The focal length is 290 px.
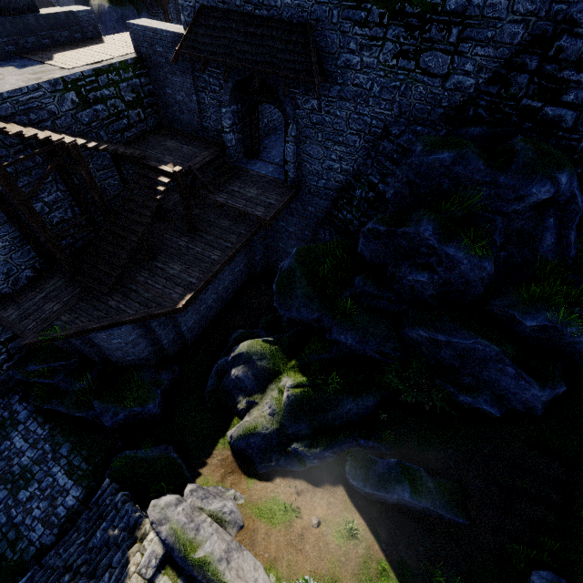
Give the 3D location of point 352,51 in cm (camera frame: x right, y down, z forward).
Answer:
(195, -762, 925)

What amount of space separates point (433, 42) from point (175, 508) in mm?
14987

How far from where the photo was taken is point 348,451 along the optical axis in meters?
10.6

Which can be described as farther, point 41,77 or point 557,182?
point 41,77

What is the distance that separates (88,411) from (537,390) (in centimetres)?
1569

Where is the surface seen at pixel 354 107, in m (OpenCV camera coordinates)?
(2.24, -6.50, 10.32)

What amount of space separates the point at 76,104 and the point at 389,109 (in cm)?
1157

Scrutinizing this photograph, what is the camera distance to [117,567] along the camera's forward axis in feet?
26.5

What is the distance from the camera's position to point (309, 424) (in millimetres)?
10656

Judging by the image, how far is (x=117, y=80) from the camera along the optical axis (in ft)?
39.4

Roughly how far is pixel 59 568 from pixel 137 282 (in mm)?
9357

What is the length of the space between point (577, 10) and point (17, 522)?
21646mm

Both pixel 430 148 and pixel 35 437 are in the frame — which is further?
pixel 35 437

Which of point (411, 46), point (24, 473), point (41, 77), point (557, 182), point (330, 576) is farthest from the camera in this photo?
point (24, 473)

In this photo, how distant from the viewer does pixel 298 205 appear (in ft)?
46.8

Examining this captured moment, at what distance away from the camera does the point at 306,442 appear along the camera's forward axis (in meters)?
10.6

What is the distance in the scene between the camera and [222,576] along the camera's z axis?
6965mm

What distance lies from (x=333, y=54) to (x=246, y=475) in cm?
1524

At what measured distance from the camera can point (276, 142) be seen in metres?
16.1

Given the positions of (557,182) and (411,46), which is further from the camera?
(411,46)

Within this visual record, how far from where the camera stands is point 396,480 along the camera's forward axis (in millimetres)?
9266

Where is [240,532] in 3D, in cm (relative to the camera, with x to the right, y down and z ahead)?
(-150, 717, 867)

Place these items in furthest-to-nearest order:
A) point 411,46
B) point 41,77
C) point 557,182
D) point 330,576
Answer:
point 41,77 → point 411,46 → point 330,576 → point 557,182
